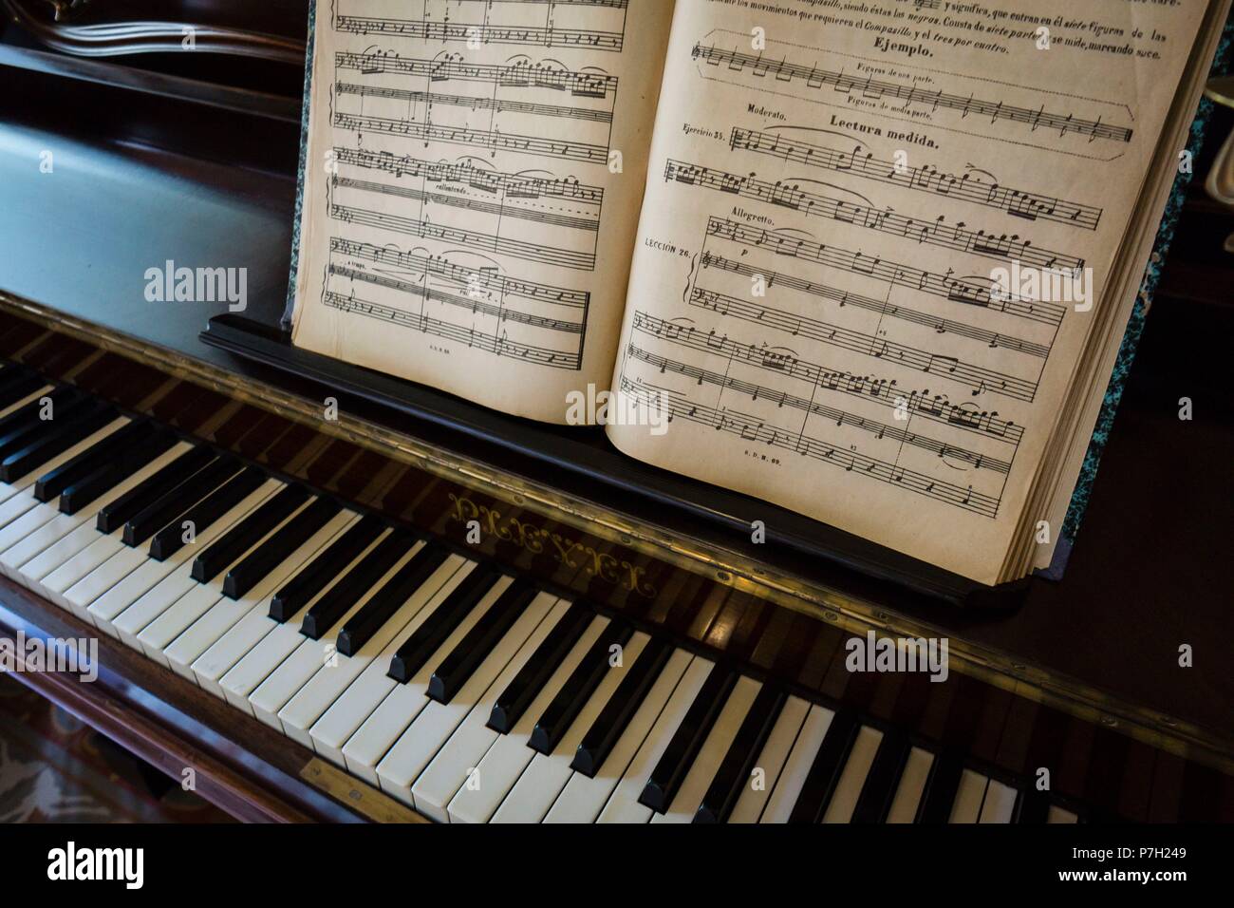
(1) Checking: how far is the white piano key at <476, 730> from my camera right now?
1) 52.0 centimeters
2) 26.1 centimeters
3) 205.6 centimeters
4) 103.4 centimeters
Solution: 1
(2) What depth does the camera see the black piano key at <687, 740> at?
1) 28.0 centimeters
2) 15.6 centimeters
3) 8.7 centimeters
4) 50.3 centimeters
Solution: 4
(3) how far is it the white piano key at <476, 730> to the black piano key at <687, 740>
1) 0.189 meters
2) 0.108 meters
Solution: 2
